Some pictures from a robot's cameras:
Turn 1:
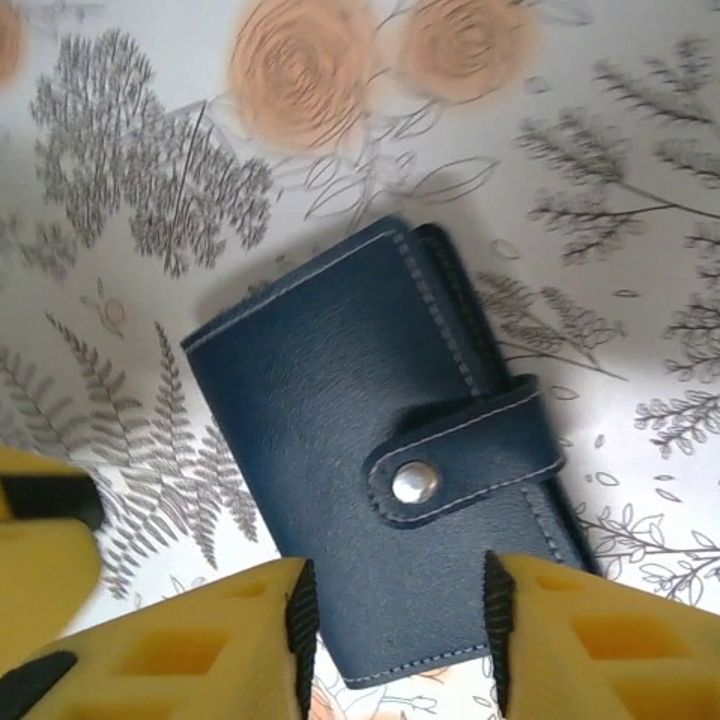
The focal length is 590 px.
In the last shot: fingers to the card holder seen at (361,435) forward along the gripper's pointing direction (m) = 0.050
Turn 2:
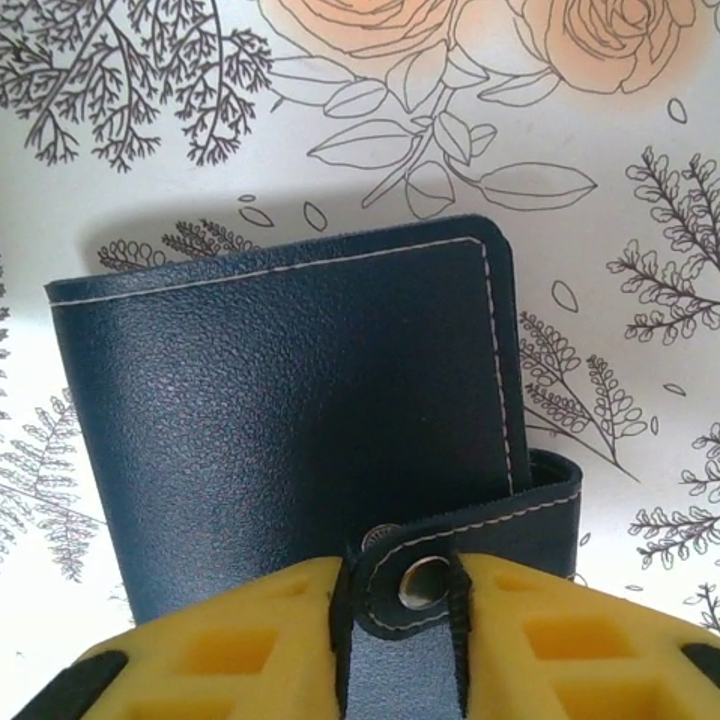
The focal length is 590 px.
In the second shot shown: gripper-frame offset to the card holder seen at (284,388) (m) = left 0.018, up 0.029, forward 0.011
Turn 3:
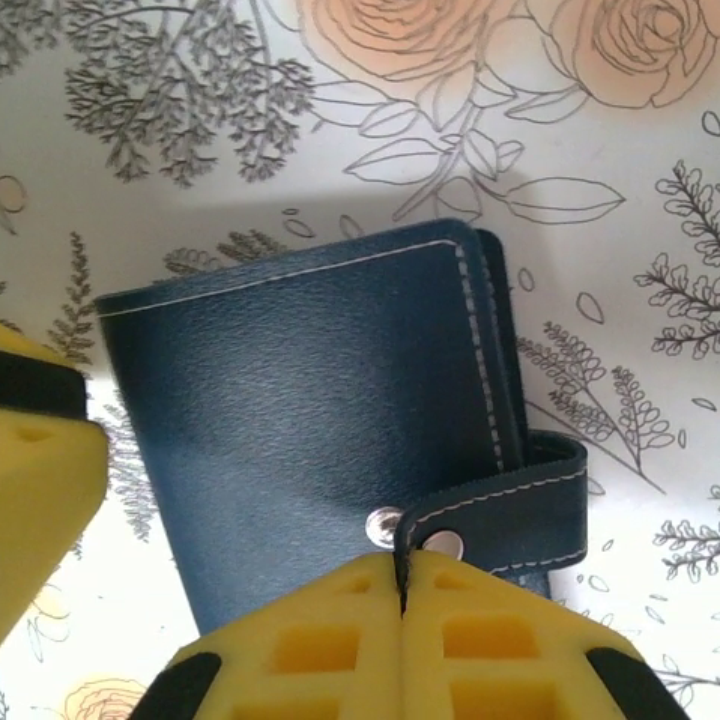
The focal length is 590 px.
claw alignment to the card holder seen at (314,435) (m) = left 0.015, up 0.017
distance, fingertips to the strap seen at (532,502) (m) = 0.026
